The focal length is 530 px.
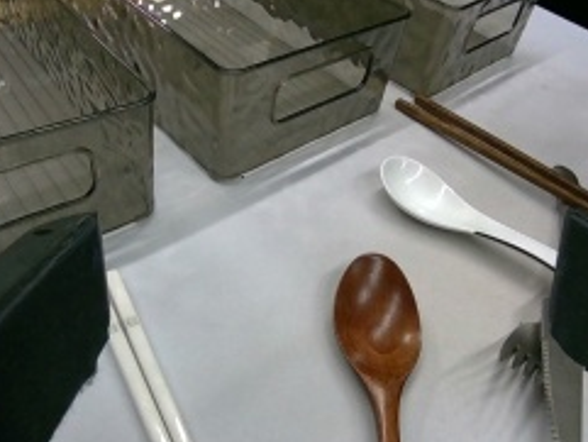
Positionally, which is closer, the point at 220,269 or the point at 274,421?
the point at 274,421

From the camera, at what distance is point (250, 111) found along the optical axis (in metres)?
0.287

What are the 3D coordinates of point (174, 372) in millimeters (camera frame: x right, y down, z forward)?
(-52, 65, 231)

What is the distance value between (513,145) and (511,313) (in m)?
0.157

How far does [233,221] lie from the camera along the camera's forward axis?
0.969 ft

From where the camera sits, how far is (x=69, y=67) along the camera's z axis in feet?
1.046

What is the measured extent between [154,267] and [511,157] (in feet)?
0.818

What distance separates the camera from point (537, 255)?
0.282 metres

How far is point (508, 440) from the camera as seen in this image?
9.08 inches

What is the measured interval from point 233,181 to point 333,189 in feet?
0.201

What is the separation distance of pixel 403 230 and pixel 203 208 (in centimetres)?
11.6

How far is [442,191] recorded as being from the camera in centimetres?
31.8

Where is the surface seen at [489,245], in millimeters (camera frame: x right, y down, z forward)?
(114, 14, 311)

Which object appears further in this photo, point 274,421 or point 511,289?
point 511,289

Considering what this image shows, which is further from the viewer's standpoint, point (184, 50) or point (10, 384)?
point (184, 50)

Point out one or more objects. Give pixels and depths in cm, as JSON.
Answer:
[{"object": "knife", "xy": [562, 406], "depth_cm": 22.8}, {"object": "white ceramic spoon", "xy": [430, 199], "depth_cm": 31.2}, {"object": "wooden spoon", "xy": [376, 318], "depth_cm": 24.4}, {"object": "metal fork", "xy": [518, 347], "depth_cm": 26.0}]

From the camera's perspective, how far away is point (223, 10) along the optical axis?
46.9cm

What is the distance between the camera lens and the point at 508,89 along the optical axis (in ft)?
1.457
